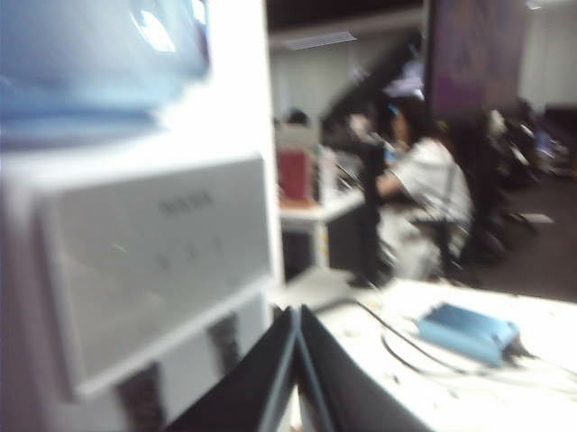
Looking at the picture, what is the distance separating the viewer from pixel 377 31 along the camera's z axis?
161.02 inches

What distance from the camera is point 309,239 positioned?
61.72 inches

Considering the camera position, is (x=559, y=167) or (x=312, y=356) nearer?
(x=312, y=356)

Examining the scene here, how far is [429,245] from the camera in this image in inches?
81.65

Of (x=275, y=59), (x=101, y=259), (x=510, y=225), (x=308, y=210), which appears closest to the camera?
(x=101, y=259)

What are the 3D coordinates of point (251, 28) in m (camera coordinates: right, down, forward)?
(-0.080, -0.340, 0.739)

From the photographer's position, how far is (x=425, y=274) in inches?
82.64

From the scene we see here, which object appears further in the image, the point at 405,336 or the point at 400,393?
the point at 405,336

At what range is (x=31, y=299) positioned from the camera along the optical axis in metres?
0.28

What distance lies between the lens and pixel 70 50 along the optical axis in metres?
0.33

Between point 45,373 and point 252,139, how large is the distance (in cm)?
55.2

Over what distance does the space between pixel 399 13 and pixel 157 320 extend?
14.212ft

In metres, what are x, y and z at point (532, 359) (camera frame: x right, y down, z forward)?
(0.373, 0.226, 0.649)

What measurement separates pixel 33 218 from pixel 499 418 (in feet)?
1.90

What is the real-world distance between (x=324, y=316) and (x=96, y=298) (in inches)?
22.47

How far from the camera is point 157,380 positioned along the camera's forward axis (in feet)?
1.27

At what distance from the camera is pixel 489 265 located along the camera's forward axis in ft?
9.94

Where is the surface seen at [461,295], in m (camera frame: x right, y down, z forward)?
(0.349, 0.167, 0.869)

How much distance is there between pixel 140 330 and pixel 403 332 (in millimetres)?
535

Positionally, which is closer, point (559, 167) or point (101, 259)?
point (101, 259)

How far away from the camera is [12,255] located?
0.902 feet

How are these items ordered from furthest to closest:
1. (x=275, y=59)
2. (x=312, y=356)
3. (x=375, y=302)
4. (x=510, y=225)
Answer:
(x=275, y=59), (x=510, y=225), (x=375, y=302), (x=312, y=356)

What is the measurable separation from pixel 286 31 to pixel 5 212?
4500 millimetres
